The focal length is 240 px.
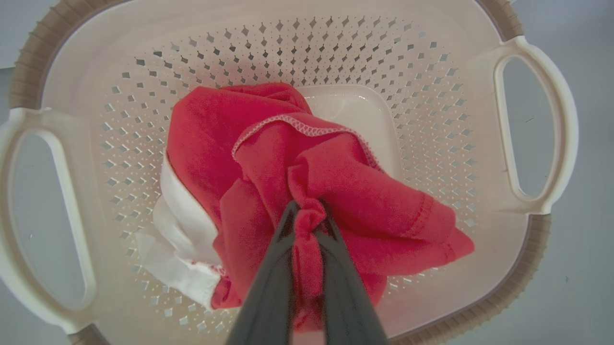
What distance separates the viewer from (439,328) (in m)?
0.13

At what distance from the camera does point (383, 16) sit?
150 millimetres

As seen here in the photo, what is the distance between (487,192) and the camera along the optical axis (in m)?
0.14

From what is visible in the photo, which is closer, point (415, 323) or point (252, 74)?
point (415, 323)

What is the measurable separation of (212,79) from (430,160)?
0.18 metres

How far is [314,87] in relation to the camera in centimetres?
22.0

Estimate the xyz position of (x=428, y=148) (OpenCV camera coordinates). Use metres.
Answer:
(0.092, -0.014, 0.177)

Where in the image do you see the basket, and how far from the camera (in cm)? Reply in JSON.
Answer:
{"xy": [288, 52], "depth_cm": 18.1}

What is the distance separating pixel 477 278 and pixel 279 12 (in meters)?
0.21

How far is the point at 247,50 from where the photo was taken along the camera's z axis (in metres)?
0.17

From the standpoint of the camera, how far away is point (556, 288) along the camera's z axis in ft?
1.00

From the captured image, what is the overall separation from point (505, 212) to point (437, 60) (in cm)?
10.4

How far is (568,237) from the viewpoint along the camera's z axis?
307mm

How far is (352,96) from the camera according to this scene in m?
0.22

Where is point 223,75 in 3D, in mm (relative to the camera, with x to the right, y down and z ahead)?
(-67, -73, 186)

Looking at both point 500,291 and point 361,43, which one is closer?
point 500,291

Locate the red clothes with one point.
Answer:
[297, 163]

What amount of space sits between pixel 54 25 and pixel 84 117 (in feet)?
0.19

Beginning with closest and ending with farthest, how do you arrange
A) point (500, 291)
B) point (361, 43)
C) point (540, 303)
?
1. point (500, 291)
2. point (361, 43)
3. point (540, 303)
